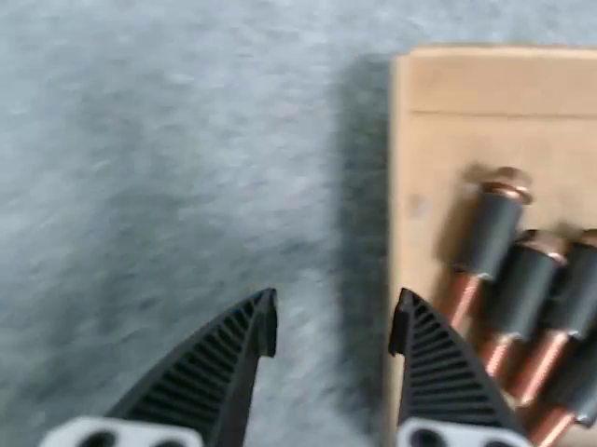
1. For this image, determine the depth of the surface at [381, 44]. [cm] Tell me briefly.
About 20.9 cm from the camera.
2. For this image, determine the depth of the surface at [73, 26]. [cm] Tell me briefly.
About 22.4 cm from the camera.
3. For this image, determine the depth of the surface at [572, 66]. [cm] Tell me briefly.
About 15.9 cm from the camera.
